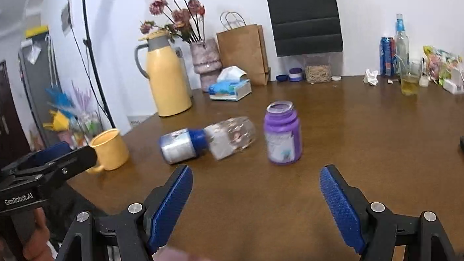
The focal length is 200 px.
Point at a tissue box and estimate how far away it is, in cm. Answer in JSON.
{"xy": [227, 89], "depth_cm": 72.0}
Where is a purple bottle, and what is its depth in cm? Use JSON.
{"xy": [282, 131], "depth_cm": 32.5}
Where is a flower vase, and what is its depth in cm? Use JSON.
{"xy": [205, 53], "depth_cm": 84.8}
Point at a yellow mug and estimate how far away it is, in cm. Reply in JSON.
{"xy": [108, 144], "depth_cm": 38.8}
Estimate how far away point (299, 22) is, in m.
0.672
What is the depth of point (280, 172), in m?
0.333
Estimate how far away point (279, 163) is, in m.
0.352
